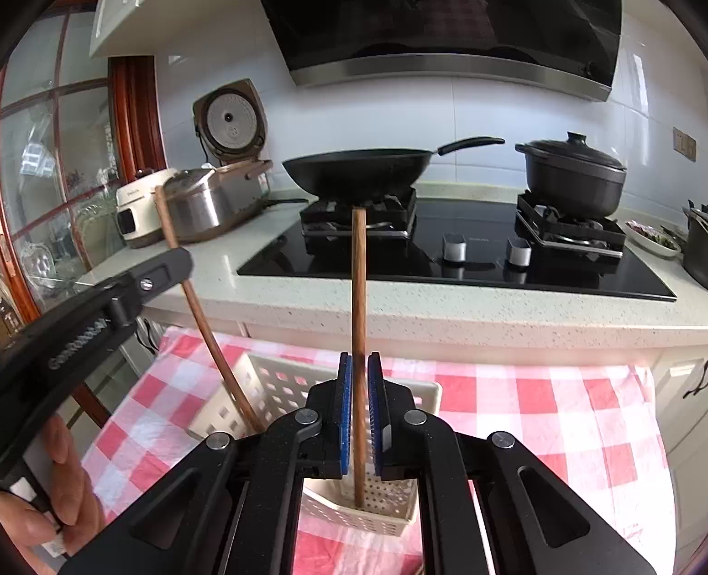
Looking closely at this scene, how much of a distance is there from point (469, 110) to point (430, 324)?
26.89 inches

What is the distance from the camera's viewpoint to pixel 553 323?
26.7 centimetres

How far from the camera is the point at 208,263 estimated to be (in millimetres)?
525

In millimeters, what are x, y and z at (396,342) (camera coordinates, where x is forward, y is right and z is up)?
(361, 56, -72)

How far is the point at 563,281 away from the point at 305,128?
82.0 cm

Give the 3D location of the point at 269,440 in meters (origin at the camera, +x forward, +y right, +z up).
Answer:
(0.067, -0.024, -0.042)

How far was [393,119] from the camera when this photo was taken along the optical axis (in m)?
0.72

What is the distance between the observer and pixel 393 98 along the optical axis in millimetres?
680

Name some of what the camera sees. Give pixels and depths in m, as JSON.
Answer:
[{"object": "basket", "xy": [283, 389], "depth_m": 0.214}]

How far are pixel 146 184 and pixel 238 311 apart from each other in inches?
26.02

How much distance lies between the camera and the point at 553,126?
57.4cm

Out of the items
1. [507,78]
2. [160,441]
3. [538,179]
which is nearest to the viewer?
[160,441]

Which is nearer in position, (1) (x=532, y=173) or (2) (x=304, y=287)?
(2) (x=304, y=287)

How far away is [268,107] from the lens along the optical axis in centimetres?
77.3

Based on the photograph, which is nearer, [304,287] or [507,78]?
[304,287]

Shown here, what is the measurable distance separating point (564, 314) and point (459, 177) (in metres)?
0.60

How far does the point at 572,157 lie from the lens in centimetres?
33.6

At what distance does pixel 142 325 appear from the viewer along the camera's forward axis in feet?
1.90
